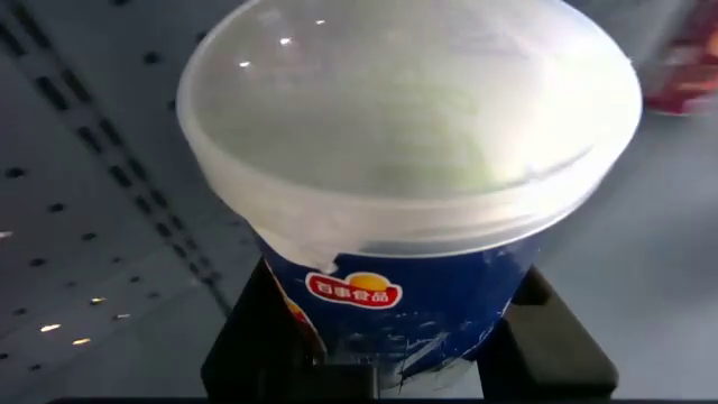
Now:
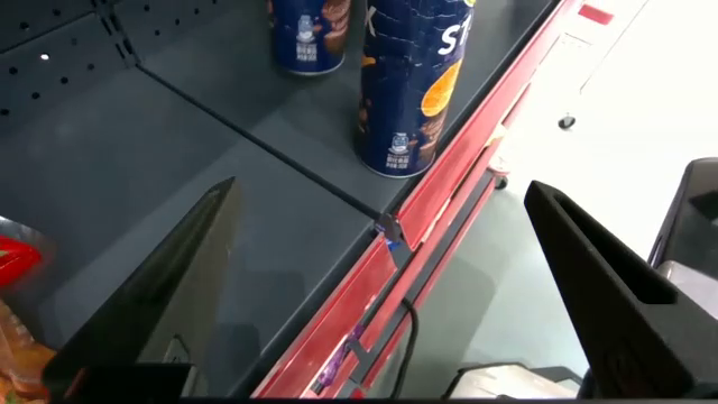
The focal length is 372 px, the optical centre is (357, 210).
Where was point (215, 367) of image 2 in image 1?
out of view
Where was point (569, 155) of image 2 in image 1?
out of view
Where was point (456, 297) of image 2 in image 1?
out of view
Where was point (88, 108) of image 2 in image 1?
[134, 354]
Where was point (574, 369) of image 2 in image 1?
out of view
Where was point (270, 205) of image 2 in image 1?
out of view
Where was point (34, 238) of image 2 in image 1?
out of view
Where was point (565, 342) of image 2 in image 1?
out of view
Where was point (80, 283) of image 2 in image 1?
out of view
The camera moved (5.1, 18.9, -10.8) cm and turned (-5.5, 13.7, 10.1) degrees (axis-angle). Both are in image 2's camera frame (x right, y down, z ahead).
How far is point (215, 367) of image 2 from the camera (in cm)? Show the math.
Same point in image 1: out of view, so can't triangulate
Estimated depth ≈ 21.6 cm
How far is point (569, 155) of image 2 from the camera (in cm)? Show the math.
Same point in image 1: out of view, so can't triangulate
Estimated depth ≈ 162.3 cm
